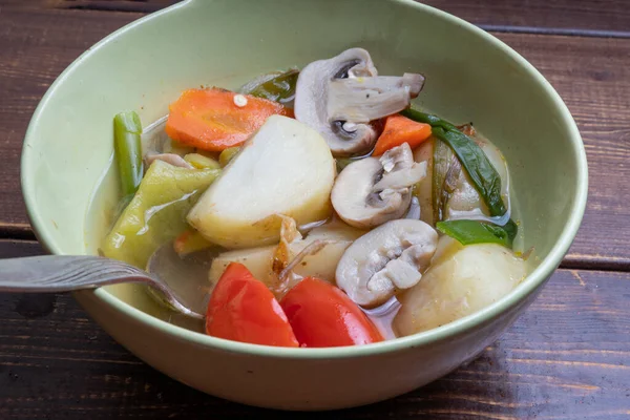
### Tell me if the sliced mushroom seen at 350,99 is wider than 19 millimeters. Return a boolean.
true

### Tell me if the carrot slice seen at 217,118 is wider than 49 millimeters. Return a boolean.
false

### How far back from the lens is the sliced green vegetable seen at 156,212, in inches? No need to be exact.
about 12 inches

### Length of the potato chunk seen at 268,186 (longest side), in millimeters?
about 45 millimeters

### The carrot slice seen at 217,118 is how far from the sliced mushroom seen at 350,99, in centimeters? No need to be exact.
about 4 centimeters

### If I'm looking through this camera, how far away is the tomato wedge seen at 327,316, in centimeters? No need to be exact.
about 27 centimeters

